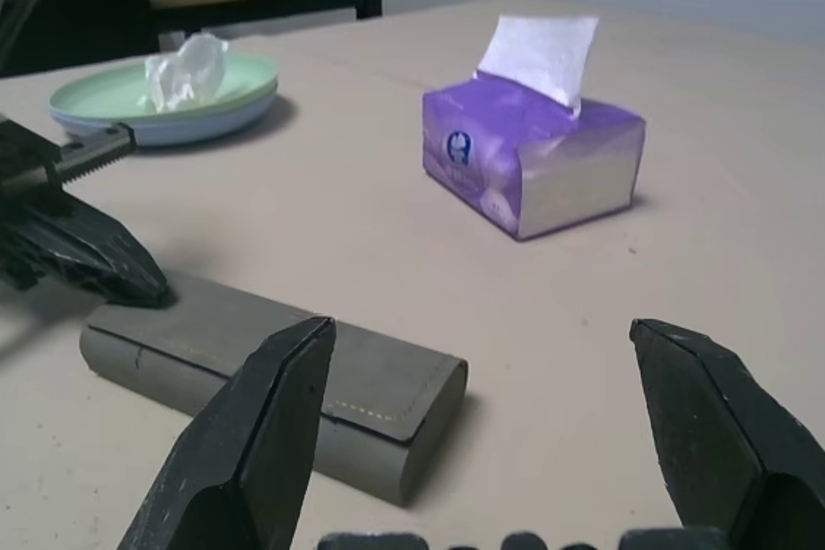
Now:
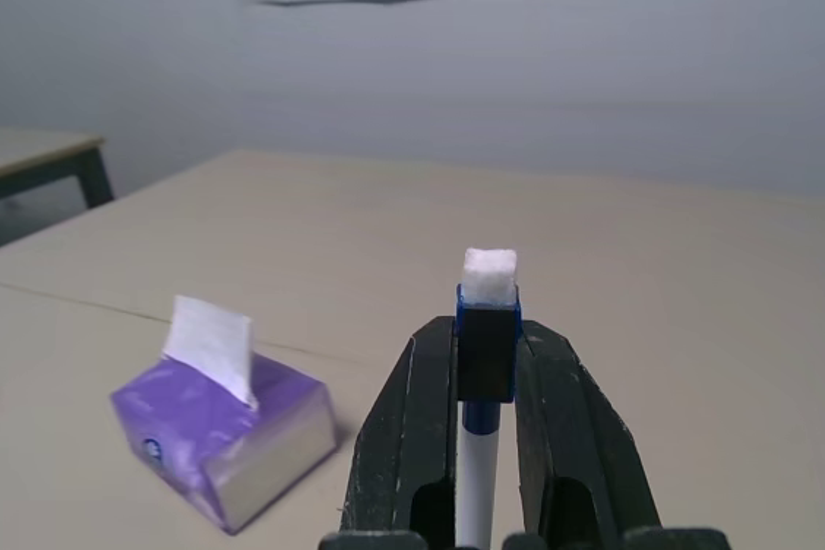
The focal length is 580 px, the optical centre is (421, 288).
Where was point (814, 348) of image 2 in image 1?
out of view
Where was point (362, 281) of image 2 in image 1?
[654, 100]
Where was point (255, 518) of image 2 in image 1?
[542, 236]
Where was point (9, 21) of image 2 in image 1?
out of view
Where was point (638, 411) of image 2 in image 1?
out of view
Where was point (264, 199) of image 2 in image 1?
hidden
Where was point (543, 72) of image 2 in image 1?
out of view
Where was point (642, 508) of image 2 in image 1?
on the gripper
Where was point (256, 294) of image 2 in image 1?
hidden
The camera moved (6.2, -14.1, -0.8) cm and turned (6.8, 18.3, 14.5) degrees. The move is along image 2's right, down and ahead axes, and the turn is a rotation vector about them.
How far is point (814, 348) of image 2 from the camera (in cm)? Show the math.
In image 1: out of view, so can't triangulate
Depth by eye ~ 50.7 cm
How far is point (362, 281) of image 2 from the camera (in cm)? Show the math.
In image 1: (654, 100)
Lens distortion: small
Corrected for the turn = (654, 100) rotated by (-6.8, -18.3, -14.5) degrees = (415, 157)
Parallax in y = 157 - 281 = -124 px
Pixels from centre = 157 - 288 = -131 px
Depth = (focal length * move down - pixels from centre * move ahead) / parallax = (580 * (-14.1) - (-131) * (-0.8)) / (-124) = (-8178 - 104.8) / (-124) = -8282.8 / (-124) = 66.8 cm
